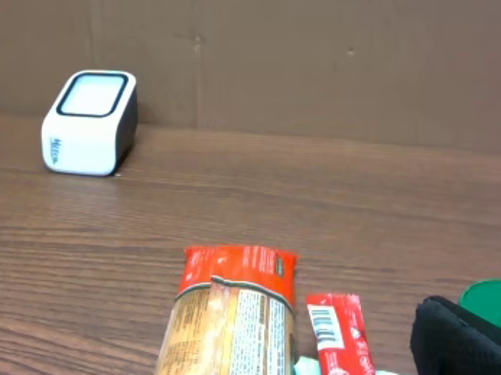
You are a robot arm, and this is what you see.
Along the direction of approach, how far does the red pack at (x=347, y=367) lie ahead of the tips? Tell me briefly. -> I'd say 10.7 cm.
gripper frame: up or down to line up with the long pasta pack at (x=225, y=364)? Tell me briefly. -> Shift down.
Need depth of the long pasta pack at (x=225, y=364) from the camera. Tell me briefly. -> Depth: 25.8 cm.
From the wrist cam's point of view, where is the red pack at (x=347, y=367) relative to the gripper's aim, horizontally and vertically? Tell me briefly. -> Shift 8.3 cm to the right and 14.0 cm down.
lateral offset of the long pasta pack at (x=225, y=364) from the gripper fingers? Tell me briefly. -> Approximately 1.9 cm to the right.
